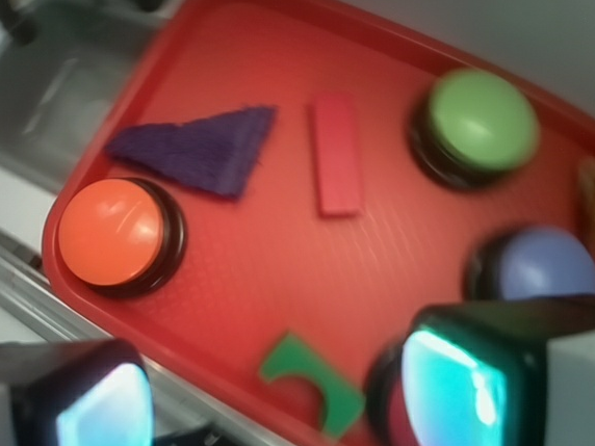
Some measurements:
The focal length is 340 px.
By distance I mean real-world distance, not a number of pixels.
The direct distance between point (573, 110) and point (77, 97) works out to 40.8 cm.
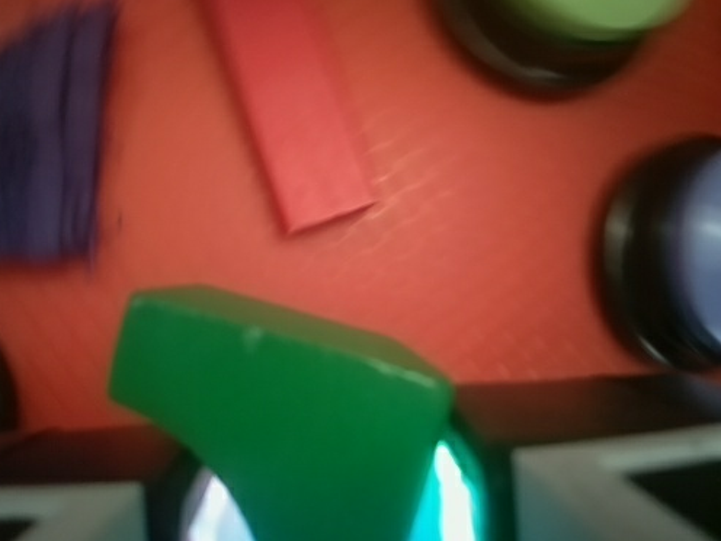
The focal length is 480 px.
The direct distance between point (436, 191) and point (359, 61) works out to 4.9 cm.
